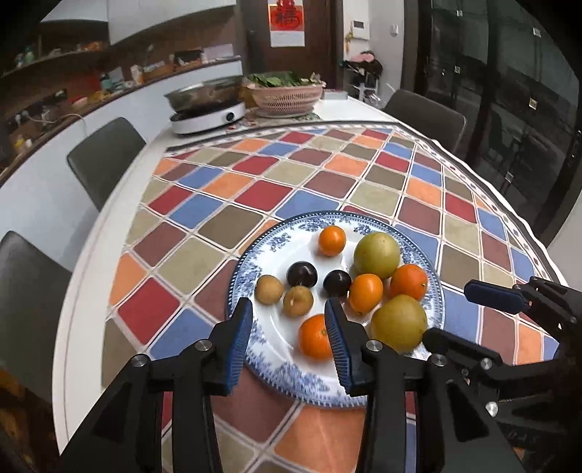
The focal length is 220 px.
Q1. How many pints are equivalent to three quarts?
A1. Six pints

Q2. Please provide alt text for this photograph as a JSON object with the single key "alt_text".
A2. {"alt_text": "A blue-and-white patterned plate of assorted round produce on a table with a multicoloured checkered surface, with black robotic gripper parts in the foreground and chairs around the table."}

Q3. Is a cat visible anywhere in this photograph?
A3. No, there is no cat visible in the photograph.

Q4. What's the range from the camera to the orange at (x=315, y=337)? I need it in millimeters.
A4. 155 mm

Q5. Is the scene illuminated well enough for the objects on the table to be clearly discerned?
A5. Yes, the scene is brightly lit and the objects on the table are clearly discernible.

